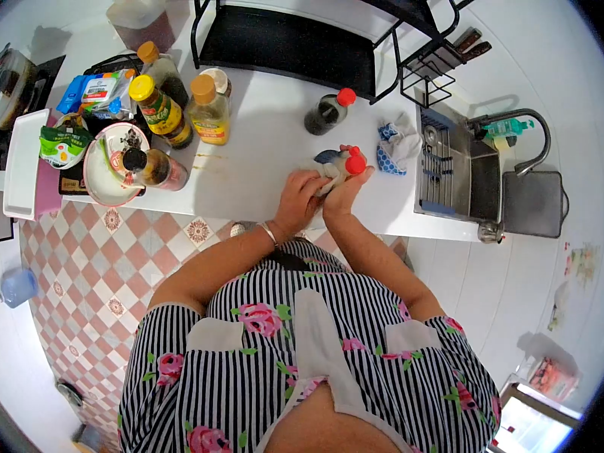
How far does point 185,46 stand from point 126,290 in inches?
56.07

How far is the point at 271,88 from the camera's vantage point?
1.667 ft

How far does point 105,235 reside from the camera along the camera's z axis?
3.639ft

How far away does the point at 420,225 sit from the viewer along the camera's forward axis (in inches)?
27.09

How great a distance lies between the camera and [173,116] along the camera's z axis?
31.7cm

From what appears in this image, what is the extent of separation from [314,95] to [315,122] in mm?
134

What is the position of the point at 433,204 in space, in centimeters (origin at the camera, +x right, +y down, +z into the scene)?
(50.1, -7.7, 77.9)

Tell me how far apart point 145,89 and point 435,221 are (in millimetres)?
858

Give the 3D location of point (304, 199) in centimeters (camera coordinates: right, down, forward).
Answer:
(0.4, -4.9, 41.2)

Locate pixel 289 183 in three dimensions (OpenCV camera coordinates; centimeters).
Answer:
(-2.2, -7.7, 41.3)

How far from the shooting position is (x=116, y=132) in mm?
344

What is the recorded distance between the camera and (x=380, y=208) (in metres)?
0.66

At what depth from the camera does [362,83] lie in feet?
1.80

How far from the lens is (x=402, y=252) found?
1733 mm

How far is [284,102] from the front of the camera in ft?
1.72
